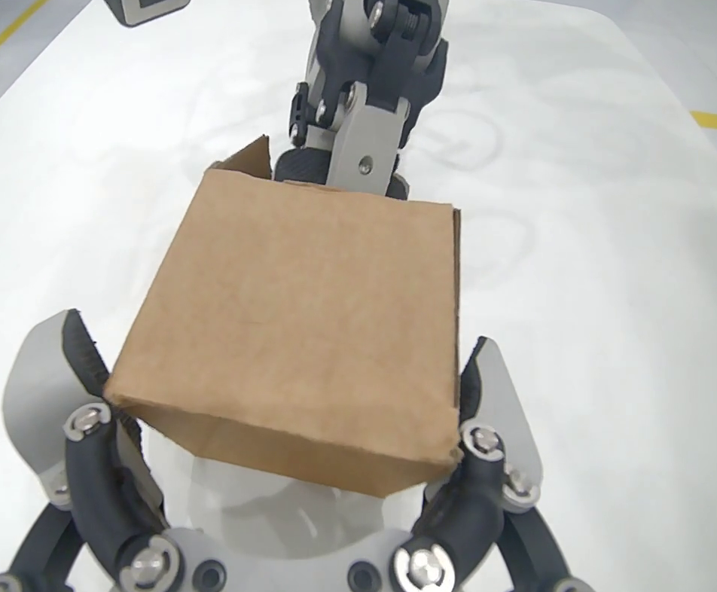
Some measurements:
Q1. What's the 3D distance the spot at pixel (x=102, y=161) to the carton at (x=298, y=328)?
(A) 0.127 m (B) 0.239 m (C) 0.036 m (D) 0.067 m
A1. (B) 0.239 m

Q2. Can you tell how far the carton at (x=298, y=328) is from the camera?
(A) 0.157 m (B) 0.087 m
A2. (B) 0.087 m

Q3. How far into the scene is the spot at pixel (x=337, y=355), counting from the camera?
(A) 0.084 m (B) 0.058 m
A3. (A) 0.084 m

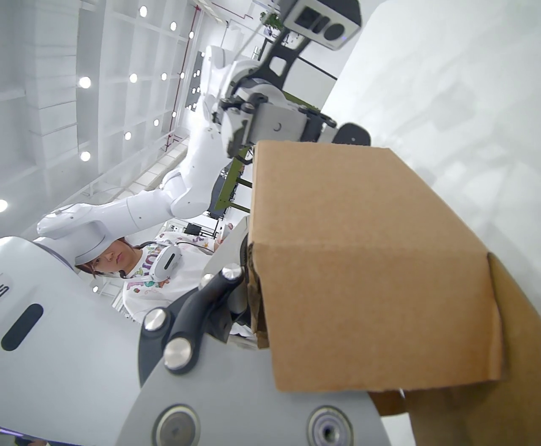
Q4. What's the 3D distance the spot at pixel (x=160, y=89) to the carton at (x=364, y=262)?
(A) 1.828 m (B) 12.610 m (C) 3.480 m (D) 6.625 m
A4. (D) 6.625 m

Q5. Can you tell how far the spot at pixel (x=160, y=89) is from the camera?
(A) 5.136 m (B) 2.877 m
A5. (A) 5.136 m

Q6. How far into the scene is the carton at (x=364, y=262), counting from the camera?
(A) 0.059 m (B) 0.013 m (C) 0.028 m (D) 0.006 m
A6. (A) 0.059 m

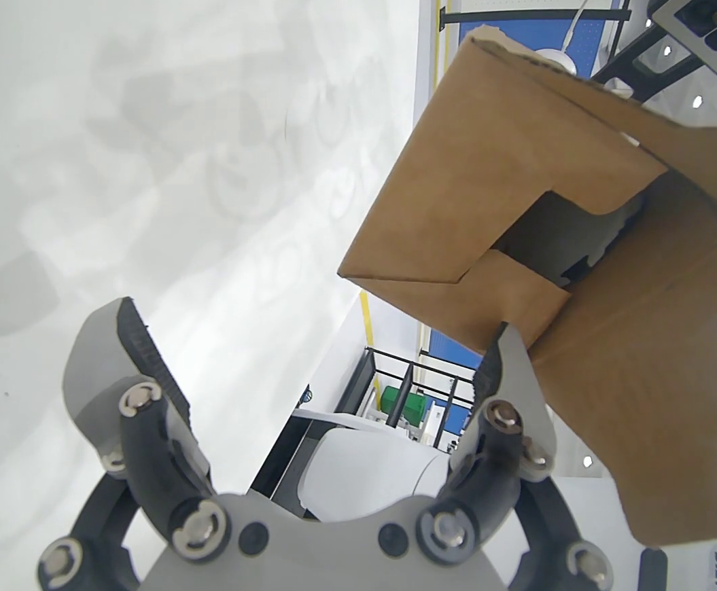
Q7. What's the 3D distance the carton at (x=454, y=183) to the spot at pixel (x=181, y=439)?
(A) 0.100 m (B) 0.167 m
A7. (A) 0.100 m

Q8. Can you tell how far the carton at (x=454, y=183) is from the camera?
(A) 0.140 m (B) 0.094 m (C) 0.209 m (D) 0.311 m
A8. (B) 0.094 m

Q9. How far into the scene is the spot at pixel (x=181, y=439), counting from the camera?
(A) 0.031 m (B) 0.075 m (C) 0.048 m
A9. (B) 0.075 m

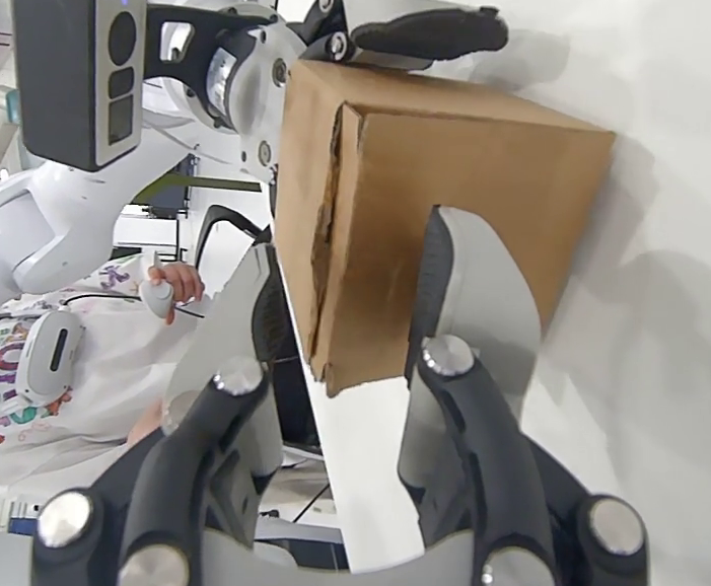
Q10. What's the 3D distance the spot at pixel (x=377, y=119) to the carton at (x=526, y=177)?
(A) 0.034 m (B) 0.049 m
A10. (B) 0.049 m

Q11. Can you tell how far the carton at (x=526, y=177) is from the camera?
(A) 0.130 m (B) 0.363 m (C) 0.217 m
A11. (A) 0.130 m

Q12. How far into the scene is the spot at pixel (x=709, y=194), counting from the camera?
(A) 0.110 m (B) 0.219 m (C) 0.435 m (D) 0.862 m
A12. (A) 0.110 m

